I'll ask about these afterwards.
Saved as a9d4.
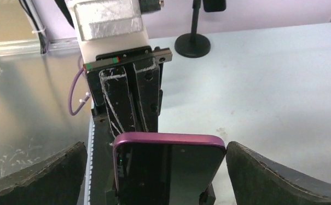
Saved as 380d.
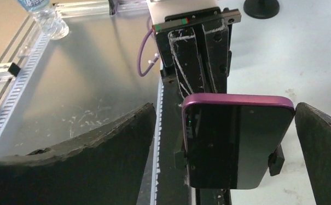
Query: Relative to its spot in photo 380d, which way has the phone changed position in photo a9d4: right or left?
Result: Left
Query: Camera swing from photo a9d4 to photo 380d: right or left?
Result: Left
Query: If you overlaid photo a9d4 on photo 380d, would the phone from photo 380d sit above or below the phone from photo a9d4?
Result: Above
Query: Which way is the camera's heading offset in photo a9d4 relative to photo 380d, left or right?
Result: Right
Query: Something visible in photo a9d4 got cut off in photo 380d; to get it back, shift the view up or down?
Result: Up
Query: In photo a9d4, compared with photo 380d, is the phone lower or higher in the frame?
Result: Lower
